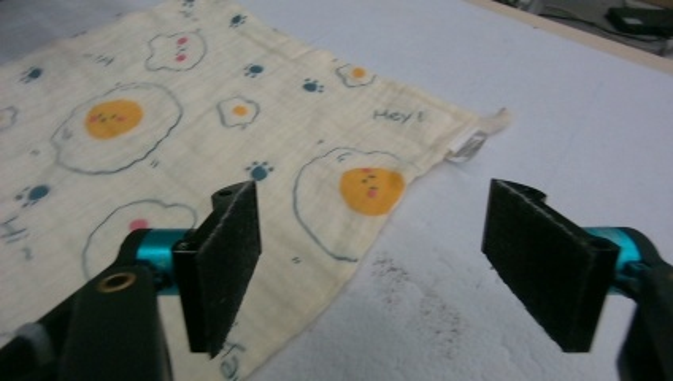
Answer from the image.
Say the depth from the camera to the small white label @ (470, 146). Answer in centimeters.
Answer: The camera is 21.8 centimeters from the small white label @ (470, 146).
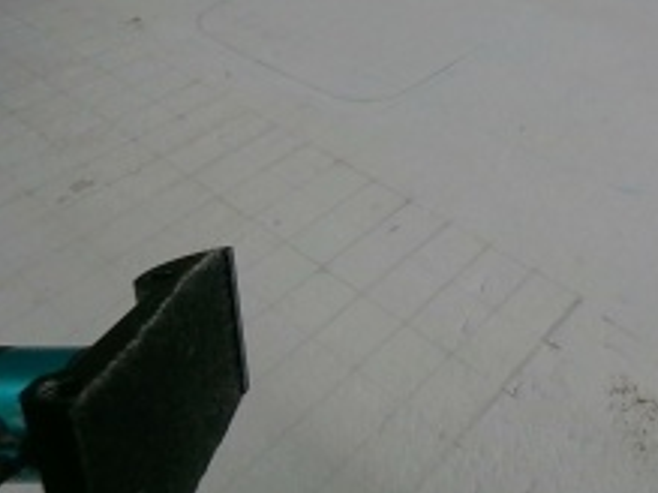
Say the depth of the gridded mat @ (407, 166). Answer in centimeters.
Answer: The camera is 27.4 centimeters from the gridded mat @ (407, 166).
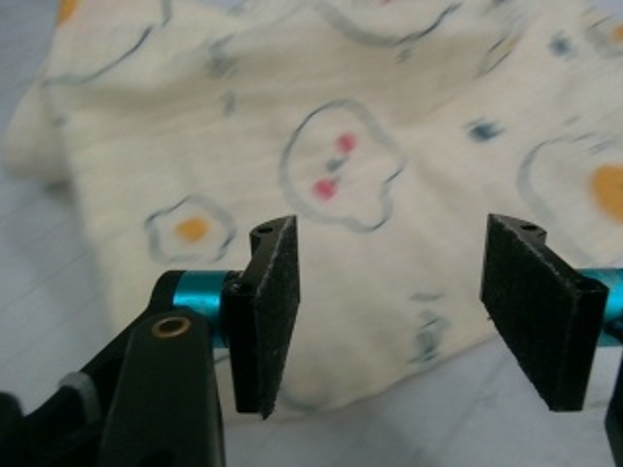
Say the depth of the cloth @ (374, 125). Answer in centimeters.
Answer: The camera is 19.3 centimeters from the cloth @ (374, 125).
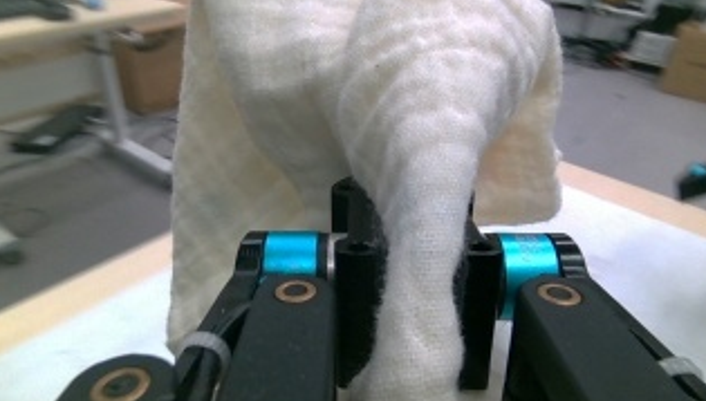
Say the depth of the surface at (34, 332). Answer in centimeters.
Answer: The camera is 40.3 centimeters from the surface at (34, 332).
